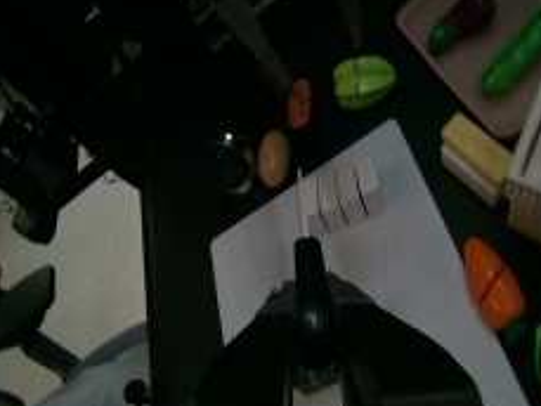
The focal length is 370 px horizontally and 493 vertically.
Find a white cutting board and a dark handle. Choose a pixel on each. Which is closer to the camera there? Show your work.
White cutting board: at (416, 270), depth ~ 38.9 cm
Dark handle: at (305, 312), depth ~ 11.4 cm
Comparison: 11.4 < 38.9
Answer: dark handle
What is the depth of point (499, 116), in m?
0.41
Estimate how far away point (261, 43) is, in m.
0.27
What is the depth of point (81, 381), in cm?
71.0
